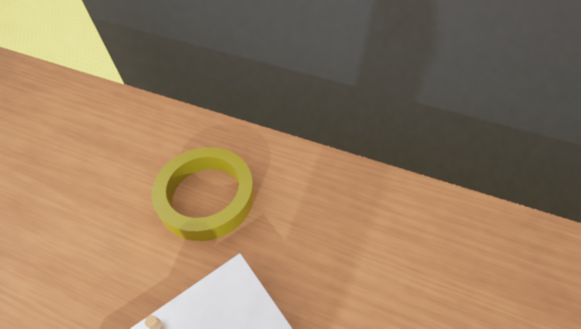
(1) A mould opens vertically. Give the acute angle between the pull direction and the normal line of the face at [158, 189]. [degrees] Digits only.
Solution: 0
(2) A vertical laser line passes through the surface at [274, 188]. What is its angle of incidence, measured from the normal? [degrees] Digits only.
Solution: 0
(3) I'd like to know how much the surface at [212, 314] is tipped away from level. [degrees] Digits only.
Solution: 0
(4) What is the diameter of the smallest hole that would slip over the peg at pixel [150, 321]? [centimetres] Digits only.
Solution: 0.9
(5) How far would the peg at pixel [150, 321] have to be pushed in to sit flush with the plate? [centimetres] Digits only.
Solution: 1.4
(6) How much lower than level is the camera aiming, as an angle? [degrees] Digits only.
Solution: 54
